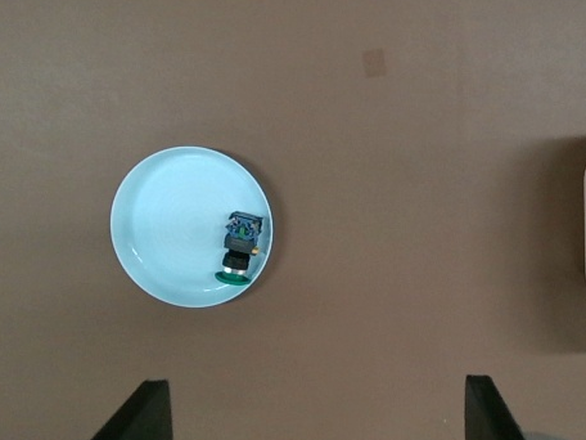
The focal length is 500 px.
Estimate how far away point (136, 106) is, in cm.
56.1
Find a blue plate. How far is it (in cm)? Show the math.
Location: (162, 230)
Edge pixels: (109, 227), (273, 227)
Size in pixels = 273 - 109 = 164 px
Actual size ≈ 18.6 cm
Distance = focal length * actual size / size in pixels = 500 * 18.6 / 164 = 56.7 cm
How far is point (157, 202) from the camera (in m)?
0.571
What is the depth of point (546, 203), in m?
0.567
